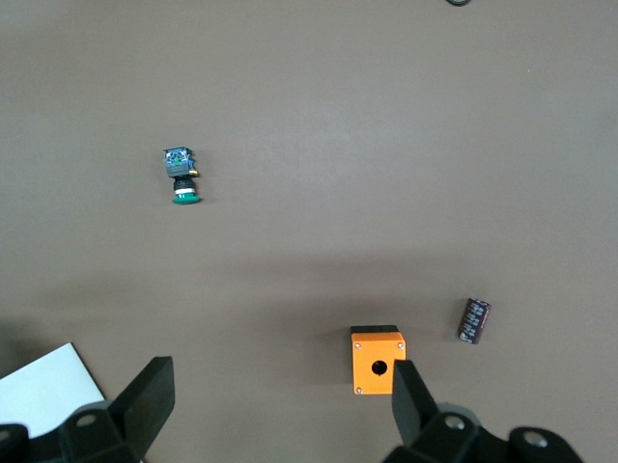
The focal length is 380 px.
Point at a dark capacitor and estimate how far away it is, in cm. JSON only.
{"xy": [477, 309], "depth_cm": 54.4}
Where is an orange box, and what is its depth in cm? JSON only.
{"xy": [379, 344], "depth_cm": 51.6}
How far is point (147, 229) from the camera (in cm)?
57.6
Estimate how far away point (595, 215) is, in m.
0.544
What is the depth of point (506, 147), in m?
0.539
